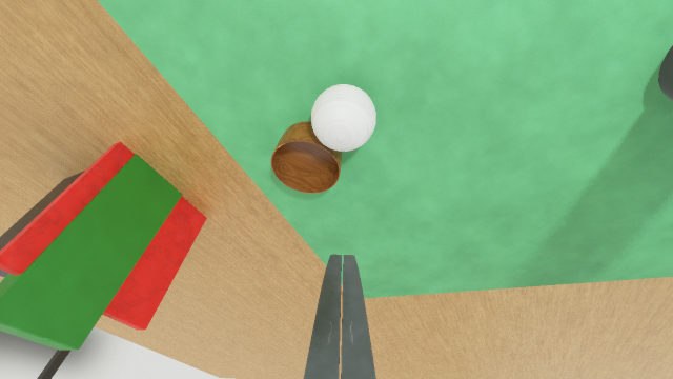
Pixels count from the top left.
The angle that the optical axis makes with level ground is 43°.
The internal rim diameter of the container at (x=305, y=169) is 69 millimeters.
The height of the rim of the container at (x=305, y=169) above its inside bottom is 28 millimeters.
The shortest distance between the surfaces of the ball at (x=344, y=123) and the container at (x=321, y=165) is 5 millimeters.
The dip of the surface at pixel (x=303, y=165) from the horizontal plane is 1°.
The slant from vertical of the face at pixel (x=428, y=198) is 90°.
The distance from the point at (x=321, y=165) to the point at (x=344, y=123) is 104 millimeters.
